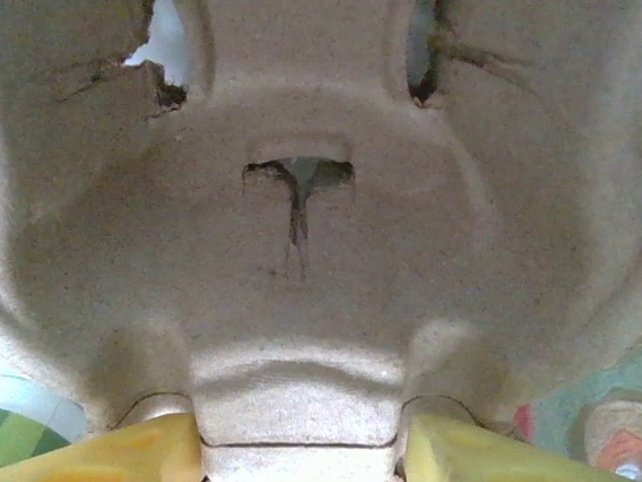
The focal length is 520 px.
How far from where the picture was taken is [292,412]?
3.15 inches

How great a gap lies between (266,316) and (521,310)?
0.040m

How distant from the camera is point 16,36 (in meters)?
0.061

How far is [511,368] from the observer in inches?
3.22

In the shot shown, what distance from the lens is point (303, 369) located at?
79 mm

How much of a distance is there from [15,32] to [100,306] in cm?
4.0

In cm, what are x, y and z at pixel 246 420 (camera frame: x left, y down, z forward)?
(1.2, 2.8, 8.0)

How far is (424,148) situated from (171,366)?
5.9cm

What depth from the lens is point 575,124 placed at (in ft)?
0.231

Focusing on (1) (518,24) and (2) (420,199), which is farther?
(2) (420,199)

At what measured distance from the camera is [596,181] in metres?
0.069

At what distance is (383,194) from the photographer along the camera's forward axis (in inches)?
3.86

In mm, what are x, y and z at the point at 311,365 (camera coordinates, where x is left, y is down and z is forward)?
(2, 19, 79)

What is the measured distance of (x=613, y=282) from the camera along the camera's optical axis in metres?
0.072

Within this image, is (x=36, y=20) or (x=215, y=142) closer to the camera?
(x=36, y=20)

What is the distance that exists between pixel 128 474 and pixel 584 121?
7.6 cm

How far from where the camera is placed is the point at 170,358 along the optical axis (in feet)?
0.272

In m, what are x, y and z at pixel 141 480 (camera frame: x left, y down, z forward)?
(0.024, 0.032, 0.066)

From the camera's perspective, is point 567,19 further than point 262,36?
No

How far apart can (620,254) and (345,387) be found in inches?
1.68

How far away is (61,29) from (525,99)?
66mm
